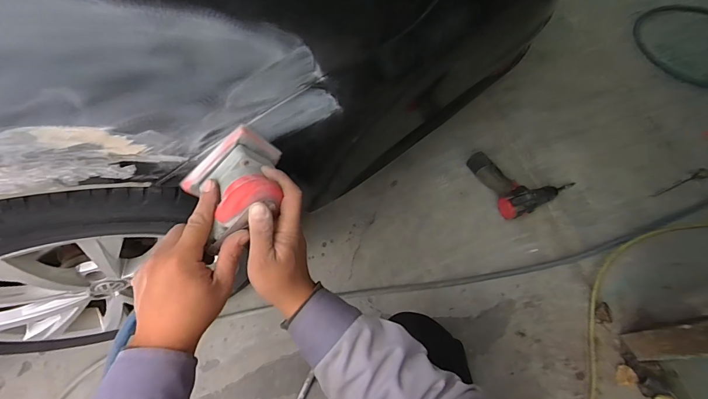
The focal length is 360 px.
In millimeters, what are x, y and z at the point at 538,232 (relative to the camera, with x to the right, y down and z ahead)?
(465, 83, 904)

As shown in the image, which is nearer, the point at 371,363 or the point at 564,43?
the point at 371,363

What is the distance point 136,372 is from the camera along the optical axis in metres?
0.316

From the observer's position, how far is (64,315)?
0.668m

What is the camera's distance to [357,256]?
957 millimetres

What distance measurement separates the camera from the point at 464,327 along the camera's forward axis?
0.812 metres

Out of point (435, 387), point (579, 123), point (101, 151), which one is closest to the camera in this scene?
point (101, 151)

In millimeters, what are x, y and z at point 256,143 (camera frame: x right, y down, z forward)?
(-113, -65, 415)

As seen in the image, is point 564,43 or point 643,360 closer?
point 643,360

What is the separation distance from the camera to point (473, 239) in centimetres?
90.9

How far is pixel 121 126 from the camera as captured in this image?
13.12 inches

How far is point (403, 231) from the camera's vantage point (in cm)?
92.9

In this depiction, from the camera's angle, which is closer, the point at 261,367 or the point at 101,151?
the point at 101,151

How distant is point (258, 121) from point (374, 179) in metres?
0.634

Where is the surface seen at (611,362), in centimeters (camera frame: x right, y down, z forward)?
(54.8, 34.7, 76.6)

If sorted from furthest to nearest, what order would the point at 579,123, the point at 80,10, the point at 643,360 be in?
the point at 579,123, the point at 643,360, the point at 80,10

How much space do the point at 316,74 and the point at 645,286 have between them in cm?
86.2

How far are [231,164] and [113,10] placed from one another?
16.6 cm

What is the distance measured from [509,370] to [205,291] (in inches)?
28.37

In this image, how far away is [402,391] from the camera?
0.367 meters

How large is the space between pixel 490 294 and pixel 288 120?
0.673 metres

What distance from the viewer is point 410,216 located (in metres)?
0.942

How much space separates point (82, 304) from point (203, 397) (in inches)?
13.84
